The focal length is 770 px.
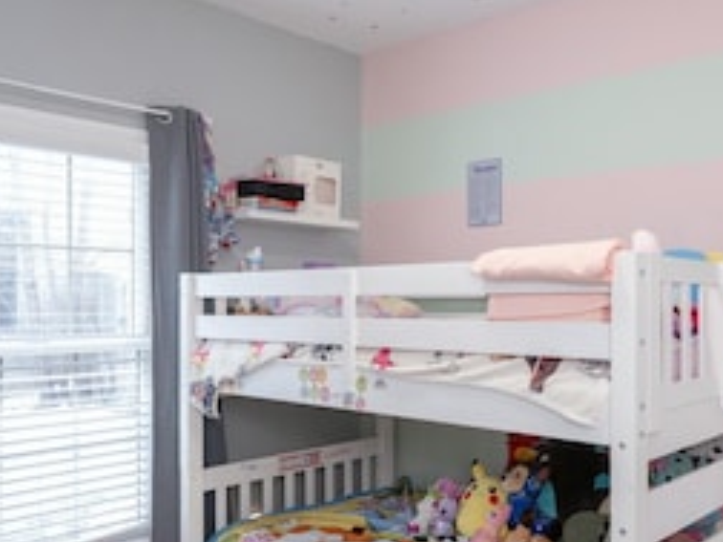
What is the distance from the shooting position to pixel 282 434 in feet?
11.2

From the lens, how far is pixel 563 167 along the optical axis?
2970 millimetres

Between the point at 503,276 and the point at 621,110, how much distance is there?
4.23 feet

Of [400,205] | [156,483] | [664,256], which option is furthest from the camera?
[400,205]

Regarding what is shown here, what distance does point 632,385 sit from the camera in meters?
1.56

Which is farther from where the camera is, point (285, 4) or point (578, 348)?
point (285, 4)

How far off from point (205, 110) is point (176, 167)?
35cm

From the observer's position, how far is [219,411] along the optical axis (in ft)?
10.3

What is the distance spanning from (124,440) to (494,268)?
1.82 meters

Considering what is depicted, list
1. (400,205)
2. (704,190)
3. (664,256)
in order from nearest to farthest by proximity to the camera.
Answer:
(664,256) → (704,190) → (400,205)

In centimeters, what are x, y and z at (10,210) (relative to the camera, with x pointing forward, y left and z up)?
(283, 114, 20)

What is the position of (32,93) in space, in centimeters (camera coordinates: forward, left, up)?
(286, 107, 60)

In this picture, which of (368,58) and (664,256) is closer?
(664,256)

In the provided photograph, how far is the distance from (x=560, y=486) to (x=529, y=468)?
0.46ft

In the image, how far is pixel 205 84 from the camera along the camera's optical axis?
10.7ft

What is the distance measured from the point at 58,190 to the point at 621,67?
2072mm

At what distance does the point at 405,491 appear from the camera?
331 cm

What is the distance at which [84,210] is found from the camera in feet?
9.79

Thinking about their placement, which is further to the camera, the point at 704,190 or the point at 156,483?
the point at 156,483

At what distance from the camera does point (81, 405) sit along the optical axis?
9.76 ft

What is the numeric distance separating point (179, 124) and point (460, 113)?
3.80 ft

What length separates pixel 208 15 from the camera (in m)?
3.28

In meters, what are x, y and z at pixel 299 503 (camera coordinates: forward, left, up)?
(3.31, 0.23, -0.98)
